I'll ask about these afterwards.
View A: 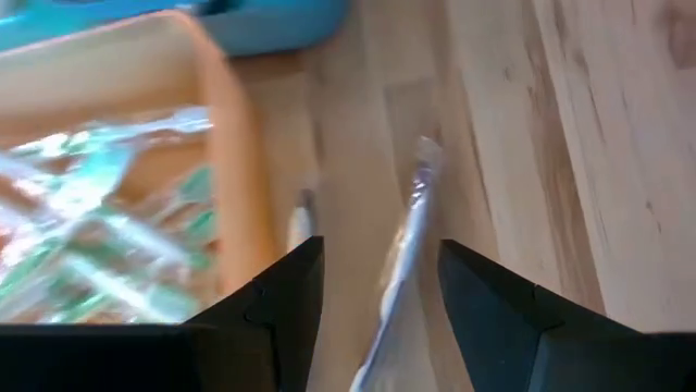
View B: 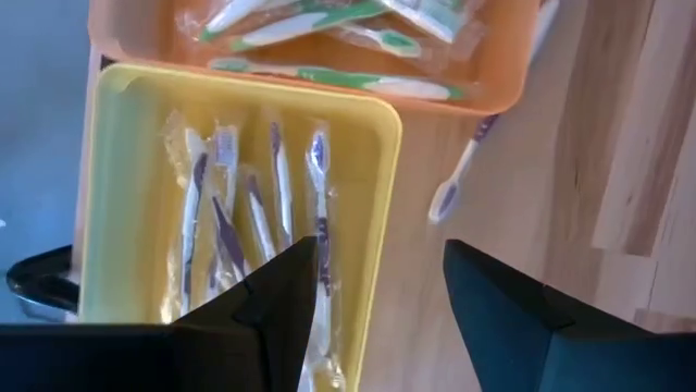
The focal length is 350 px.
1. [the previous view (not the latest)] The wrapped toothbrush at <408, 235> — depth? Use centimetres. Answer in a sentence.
The wrapped toothbrush at <408, 235> has a depth from the camera of 19.1 centimetres.
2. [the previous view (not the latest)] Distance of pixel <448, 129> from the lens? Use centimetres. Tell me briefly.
The depth of pixel <448, 129> is 19.2 centimetres.
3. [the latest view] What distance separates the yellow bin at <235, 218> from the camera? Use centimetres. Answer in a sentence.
By my estimate, the yellow bin at <235, 218> is 26.2 centimetres from the camera.
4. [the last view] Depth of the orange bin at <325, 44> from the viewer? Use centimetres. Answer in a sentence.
In camera coordinates, the orange bin at <325, 44> has a depth of 25.2 centimetres.
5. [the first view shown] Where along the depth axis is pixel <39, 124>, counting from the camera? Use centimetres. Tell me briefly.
In camera coordinates, pixel <39, 124> has a depth of 21.1 centimetres.
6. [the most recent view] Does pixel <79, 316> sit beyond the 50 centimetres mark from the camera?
No
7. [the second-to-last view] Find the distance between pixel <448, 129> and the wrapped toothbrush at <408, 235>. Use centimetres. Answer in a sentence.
The real-world distance between pixel <448, 129> and the wrapped toothbrush at <408, 235> is approximately 6.2 centimetres.
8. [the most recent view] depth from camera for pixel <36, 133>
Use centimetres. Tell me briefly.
Pixel <36, 133> appears at a camera distance of 114.8 centimetres.
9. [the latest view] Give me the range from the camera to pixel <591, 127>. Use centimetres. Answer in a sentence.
The distance from the camera to pixel <591, 127> comes out to 25.4 centimetres.
